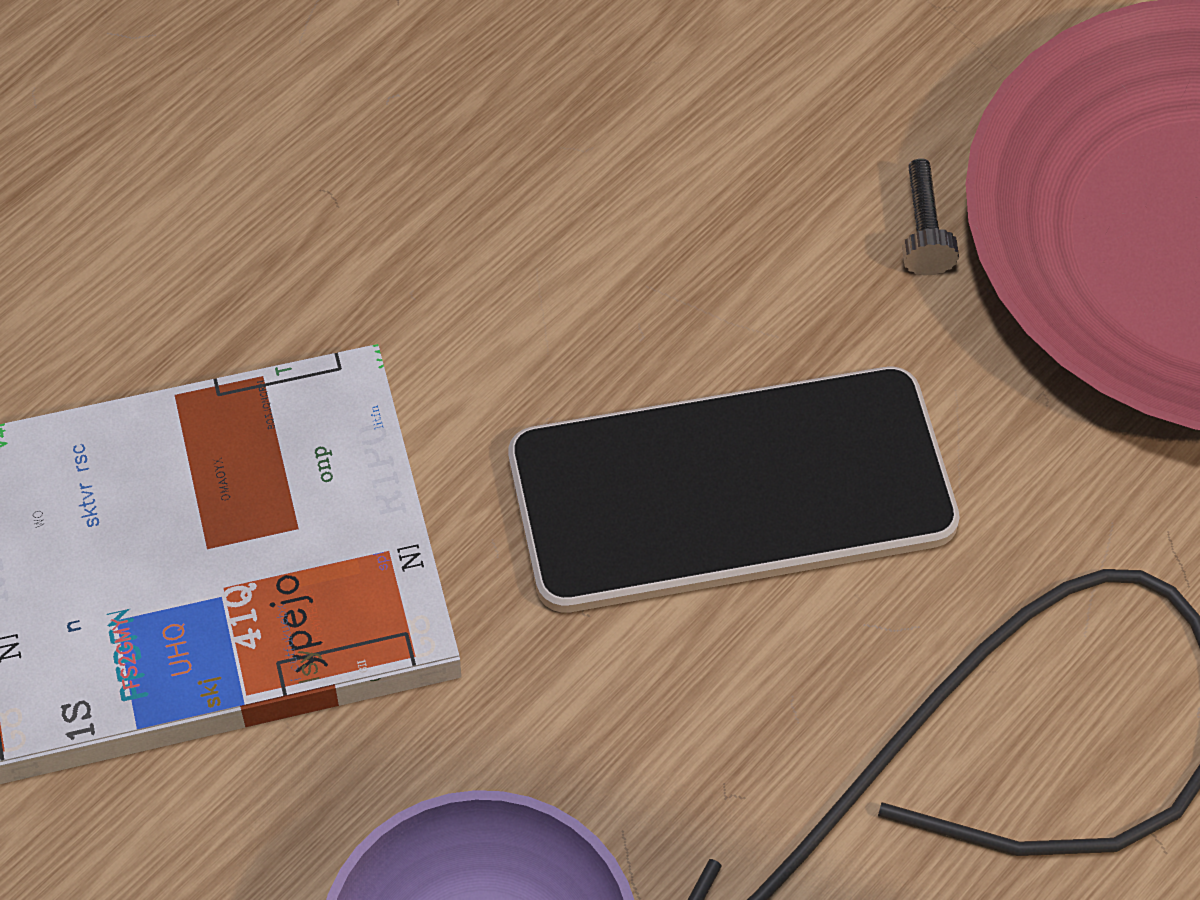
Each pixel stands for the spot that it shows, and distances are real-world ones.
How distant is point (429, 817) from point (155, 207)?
0.27 metres

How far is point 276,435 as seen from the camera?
2.824 ft

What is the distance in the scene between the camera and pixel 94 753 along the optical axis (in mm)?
811

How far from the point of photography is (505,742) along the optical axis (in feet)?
2.69

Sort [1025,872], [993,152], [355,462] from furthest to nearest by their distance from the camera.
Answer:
[993,152] > [355,462] > [1025,872]

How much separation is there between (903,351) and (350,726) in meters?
0.23

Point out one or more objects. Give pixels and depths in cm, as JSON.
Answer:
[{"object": "bolt", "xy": [928, 238], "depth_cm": 89.8}]

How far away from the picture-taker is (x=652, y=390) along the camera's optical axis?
888 millimetres

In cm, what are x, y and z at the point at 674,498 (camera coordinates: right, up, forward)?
(2.4, -1.6, 85.7)

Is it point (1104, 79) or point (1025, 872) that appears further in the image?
point (1104, 79)

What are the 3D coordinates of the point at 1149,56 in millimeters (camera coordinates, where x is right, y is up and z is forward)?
(199, 142, 944)

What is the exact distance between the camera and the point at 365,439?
86.0cm

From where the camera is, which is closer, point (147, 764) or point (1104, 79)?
point (147, 764)

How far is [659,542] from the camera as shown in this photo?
849mm

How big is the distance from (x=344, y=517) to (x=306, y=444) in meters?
0.03

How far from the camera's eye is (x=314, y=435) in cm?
86.1

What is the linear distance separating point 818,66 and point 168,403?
273 mm

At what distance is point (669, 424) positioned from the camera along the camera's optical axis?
87.1cm
